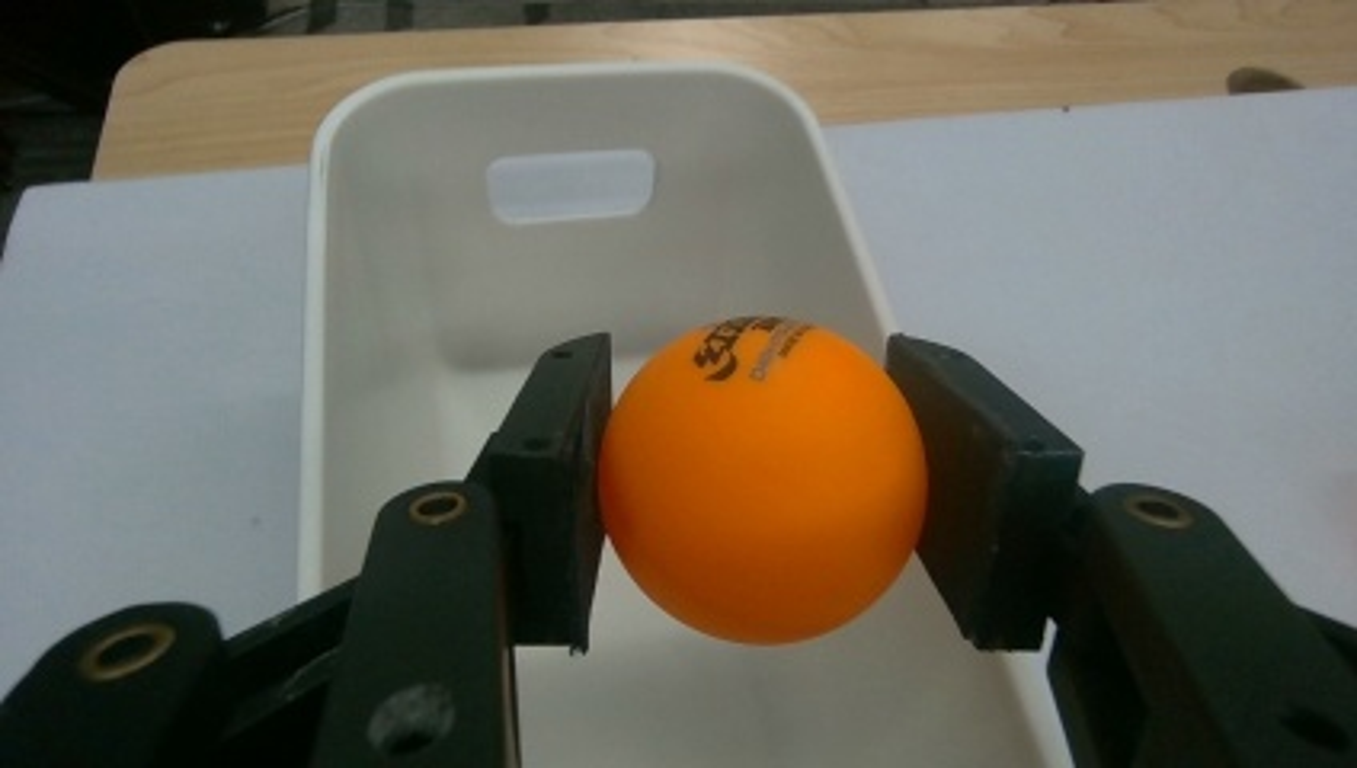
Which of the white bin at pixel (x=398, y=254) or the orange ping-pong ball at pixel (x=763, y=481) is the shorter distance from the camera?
The orange ping-pong ball.
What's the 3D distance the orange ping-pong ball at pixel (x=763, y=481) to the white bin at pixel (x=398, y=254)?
12.4 centimetres.
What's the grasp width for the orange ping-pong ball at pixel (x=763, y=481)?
4.0 centimetres.
